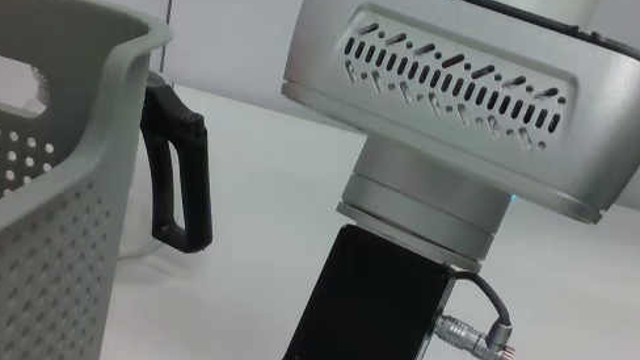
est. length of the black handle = 4.4 in
